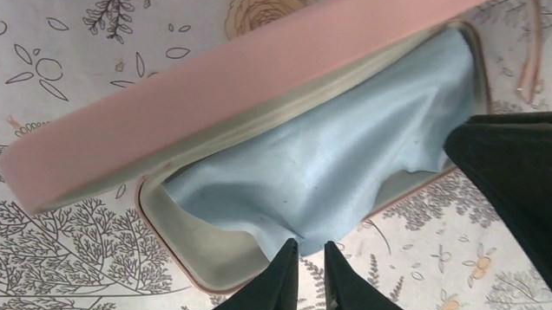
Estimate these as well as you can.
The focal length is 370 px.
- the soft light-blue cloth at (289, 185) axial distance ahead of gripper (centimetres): 3.2
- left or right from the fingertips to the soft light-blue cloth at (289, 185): left
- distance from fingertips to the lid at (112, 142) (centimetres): 9.0
